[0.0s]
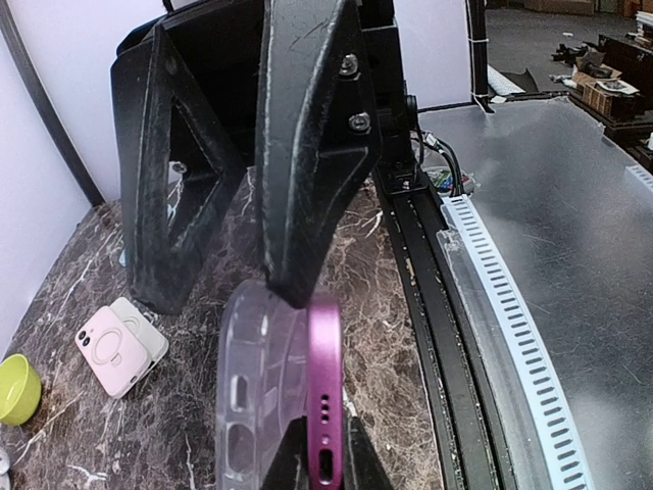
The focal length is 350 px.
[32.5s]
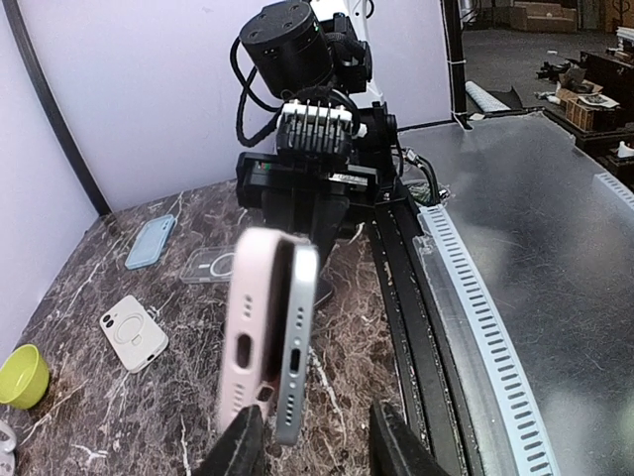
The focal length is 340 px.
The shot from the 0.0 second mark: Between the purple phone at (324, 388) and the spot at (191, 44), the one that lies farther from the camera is the spot at (191, 44).
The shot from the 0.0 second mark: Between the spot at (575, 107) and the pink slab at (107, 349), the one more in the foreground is the pink slab at (107, 349).
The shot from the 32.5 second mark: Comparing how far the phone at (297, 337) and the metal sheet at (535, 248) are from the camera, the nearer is the phone.
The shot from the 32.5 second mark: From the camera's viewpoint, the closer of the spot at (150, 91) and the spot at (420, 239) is the spot at (420, 239).
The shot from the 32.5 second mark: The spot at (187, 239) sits 61.3cm from the camera.
